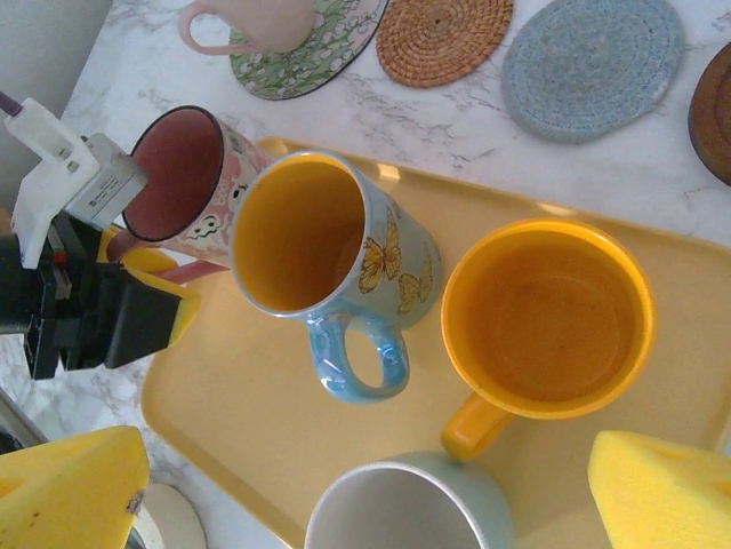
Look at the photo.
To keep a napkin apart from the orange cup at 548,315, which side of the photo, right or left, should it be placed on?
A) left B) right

A)

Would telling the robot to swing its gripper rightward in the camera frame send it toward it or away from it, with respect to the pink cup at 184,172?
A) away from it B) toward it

A)

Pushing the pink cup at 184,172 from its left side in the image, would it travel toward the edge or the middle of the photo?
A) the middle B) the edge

A)

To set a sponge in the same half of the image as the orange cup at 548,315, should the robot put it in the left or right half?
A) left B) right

B)

